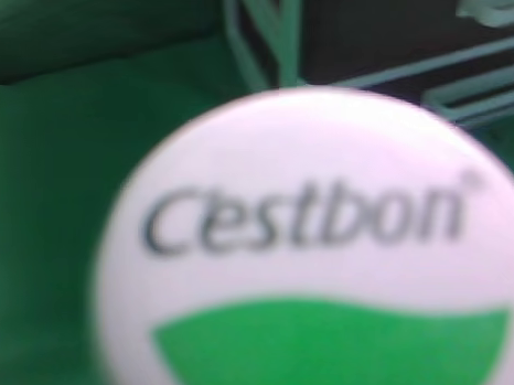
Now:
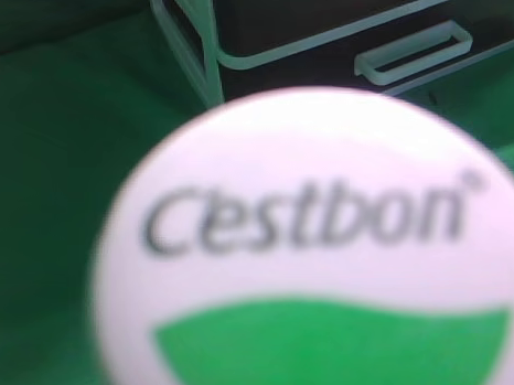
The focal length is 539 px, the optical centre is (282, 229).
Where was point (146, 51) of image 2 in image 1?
[215, 72]
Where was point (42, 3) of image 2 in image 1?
[124, 21]
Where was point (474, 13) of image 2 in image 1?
out of view
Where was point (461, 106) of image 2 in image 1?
out of view
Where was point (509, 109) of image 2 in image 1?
out of view
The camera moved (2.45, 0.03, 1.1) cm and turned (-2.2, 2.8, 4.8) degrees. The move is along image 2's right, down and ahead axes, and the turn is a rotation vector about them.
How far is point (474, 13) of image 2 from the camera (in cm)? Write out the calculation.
Same point in image 1: out of view, so can't triangulate
Depth by eye ≈ 43.5 cm
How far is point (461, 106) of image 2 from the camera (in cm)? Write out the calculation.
Same point in image 1: out of view, so can't triangulate
Depth by eye ≈ 46.8 cm
